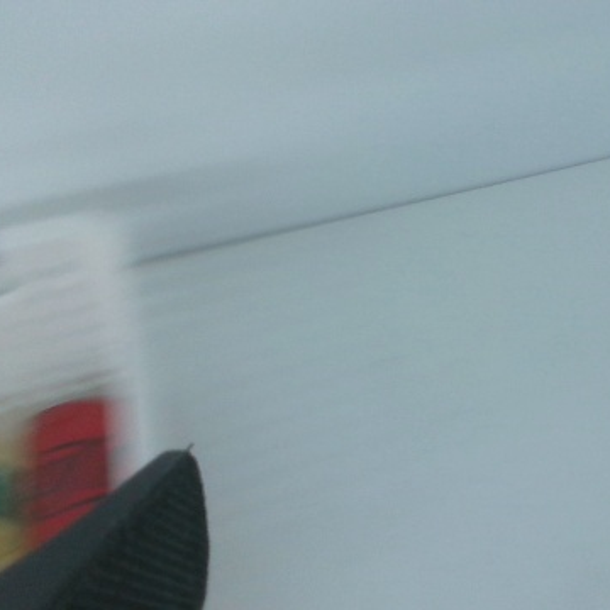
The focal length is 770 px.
How far apart are the jaw tips and the red can at (70, 461)?
1: 34.9 cm
2: 5.8 cm
3: 10.6 cm
4: 19.2 cm
Answer: 1
For the dustbin at (56, 322), what's the left/right correction for the gripper?
1: left 18.8 cm
2: right 18.8 cm
Answer: 1
